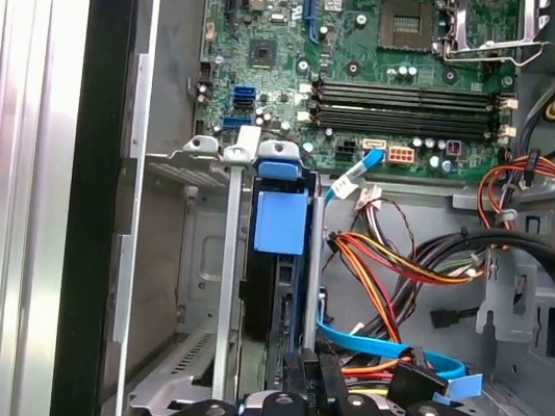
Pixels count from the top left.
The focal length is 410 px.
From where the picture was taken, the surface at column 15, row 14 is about 0.36 m away.
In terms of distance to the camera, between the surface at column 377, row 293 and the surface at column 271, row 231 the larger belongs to the surface at column 377, row 293.
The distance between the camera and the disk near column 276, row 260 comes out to 0.18 m.
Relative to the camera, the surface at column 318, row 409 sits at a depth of 0.13 m.
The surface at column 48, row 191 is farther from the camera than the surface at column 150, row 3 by 0.17 m.
